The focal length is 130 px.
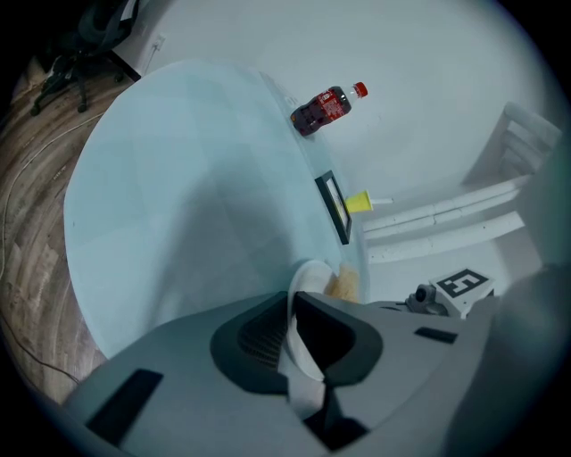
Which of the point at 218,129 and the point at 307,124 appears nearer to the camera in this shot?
the point at 218,129

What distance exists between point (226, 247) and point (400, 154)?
3.169 feet

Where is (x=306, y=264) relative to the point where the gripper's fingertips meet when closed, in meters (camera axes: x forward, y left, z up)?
(0.022, -0.011, 0.017)

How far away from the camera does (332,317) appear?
64 millimetres

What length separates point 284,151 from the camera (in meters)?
0.175

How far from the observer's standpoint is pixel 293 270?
0.444 feet

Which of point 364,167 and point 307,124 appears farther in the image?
point 364,167

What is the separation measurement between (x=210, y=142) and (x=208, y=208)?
5.6 cm

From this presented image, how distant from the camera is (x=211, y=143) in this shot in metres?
0.087

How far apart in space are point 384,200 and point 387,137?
460 mm

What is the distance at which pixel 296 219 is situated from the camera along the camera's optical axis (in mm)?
157

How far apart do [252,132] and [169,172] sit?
10.5cm

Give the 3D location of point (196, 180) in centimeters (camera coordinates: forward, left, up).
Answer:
(7.4, 5.8, 3.1)

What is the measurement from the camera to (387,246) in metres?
0.556

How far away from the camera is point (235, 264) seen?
0.277 ft

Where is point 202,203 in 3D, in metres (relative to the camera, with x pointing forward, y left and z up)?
(0.075, 0.053, 0.015)

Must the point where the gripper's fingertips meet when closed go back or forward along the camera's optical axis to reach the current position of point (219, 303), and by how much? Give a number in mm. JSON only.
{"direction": "back", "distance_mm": 41}

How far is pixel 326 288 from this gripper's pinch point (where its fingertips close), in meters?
0.055

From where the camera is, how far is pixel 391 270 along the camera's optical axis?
2.142 feet

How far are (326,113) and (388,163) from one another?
0.722 meters

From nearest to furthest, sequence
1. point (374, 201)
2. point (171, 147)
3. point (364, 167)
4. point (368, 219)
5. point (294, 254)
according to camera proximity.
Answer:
point (171, 147)
point (294, 254)
point (374, 201)
point (364, 167)
point (368, 219)

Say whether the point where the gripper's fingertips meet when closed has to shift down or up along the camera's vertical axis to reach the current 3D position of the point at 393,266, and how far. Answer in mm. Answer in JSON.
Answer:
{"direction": "down", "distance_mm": 140}

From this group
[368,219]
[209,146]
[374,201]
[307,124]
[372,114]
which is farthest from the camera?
[368,219]

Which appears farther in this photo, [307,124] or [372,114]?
[372,114]

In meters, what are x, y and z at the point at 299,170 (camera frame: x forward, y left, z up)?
(0.197, -0.018, 0.090)

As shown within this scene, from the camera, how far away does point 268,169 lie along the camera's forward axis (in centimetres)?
13.6

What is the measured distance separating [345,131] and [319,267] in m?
0.746
